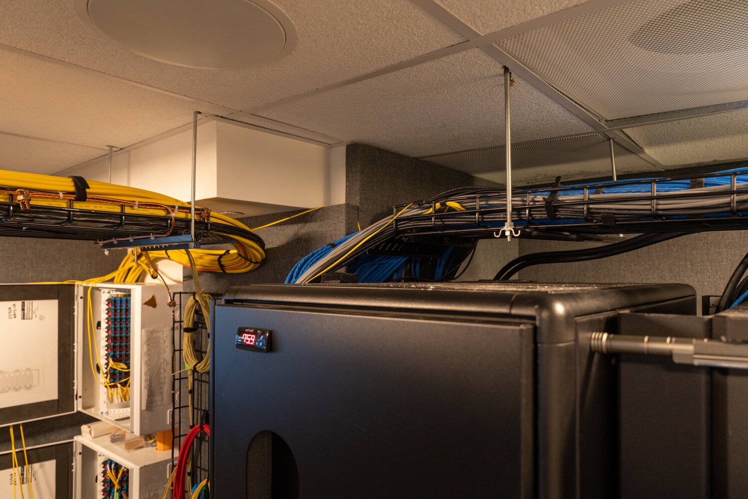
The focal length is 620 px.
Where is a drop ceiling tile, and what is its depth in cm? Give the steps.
Pixel: (430, 107)
Opposite edges: (262, 112), (585, 123)
Size in pixels = sqrt((585 - 262)**2 + (123 - 112)**2) = 323 px
Real size ~ 75.9 cm
Depth = focal length * real size / size in pixels = 620 * 75.9 / 323 = 145.7 cm
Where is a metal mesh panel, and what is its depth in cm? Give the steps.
Pixel: (545, 161)
Opposite edges: (422, 158), (649, 163)
Size in pixels = sqrt((649 - 422)**2 + (163 - 158)**2) = 227 px
Real size ~ 69.9 cm
Depth = focal length * real size / size in pixels = 620 * 69.9 / 227 = 190.9 cm
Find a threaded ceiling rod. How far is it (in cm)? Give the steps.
Pixel: (194, 172)
Opposite edges: (192, 241), (195, 110)
Size in pixels = sqrt((195 - 192)**2 + (241 - 110)**2) = 131 px
Real size ~ 31.3 cm
Depth = focal length * real size / size in pixels = 620 * 31.3 / 131 = 148.1 cm
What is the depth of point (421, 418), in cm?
68.7
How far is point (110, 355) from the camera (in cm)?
209.0
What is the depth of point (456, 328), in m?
0.672
